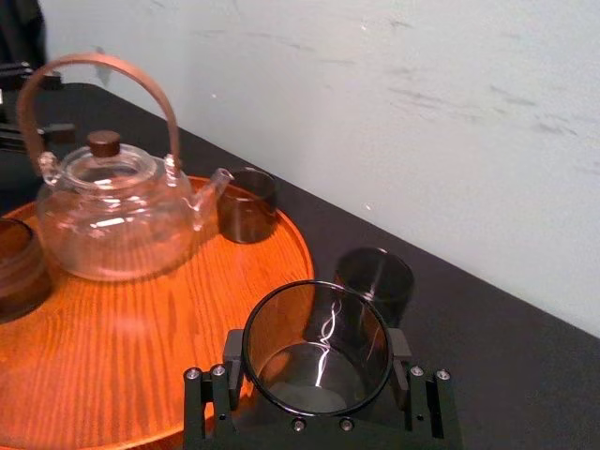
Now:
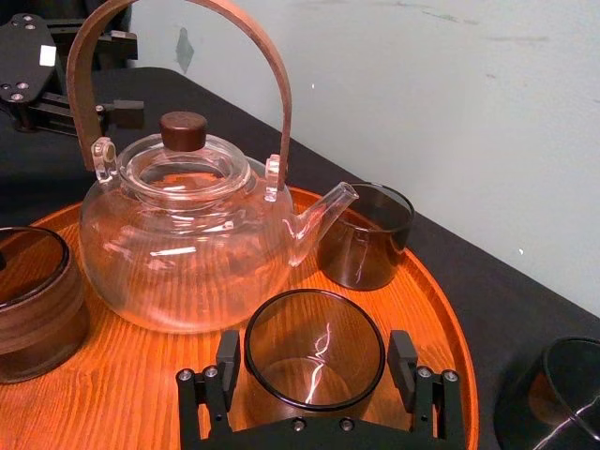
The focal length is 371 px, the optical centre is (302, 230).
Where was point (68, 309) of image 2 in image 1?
[37, 269]
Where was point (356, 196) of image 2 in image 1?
[231, 177]
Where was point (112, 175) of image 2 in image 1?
[57, 178]
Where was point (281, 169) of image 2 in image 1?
[175, 164]
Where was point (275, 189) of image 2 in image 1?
[174, 178]
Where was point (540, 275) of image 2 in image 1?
[382, 223]
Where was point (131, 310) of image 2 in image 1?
[82, 268]
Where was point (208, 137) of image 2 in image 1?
[122, 145]
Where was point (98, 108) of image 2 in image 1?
[40, 131]
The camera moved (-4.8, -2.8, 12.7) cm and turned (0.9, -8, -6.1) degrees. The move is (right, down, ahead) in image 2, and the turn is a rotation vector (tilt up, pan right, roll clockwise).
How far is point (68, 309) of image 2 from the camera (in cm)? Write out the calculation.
In image 1: (37, 269)
Lens distortion: small
With the camera's turn undone = (37, 269) rotated by (-0.9, 8, 6.1) degrees = (106, 248)
Shift in y = 248 - 309 = -61 px
Pixels from centre = 248 - 230 = 18 px
Depth = (focal length * move down - pixels from centre * move ahead) / shift = (371 * (-2.8) - 18 * 12.7) / (-61) = (-1038.8 - 228.6) / (-61) = -1267.4 / (-61) = 20.8 cm
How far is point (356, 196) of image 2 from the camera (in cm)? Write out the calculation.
In image 1: (231, 177)
Lens distortion: small
With the camera's turn undone = (231, 177) rotated by (-0.9, 8, 6.1) degrees = (289, 179)
Shift in x = 289 - 356 = -67 px
Pixels from centre = 289 - 302 = -13 px
Depth = (focal length * move right - pixels from centre * move ahead) / shift = (371 * (-4.8) - (-13) * 12.7) / (-67) = (-1780.8 - (-165.1)) / (-67) = -1615.7 / (-67) = 24.1 cm
